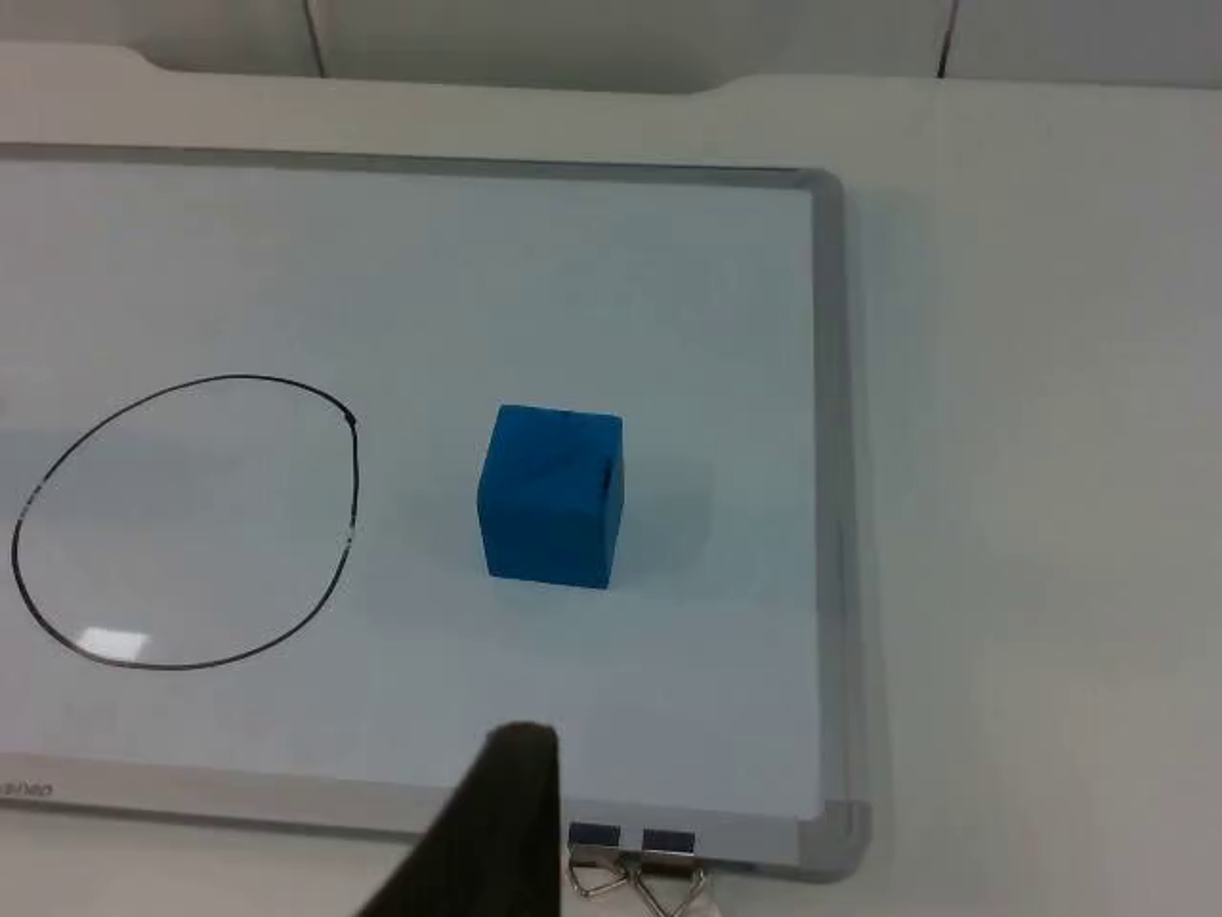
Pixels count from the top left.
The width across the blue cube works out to 56 millimeters.
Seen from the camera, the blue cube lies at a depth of 429 millimeters.
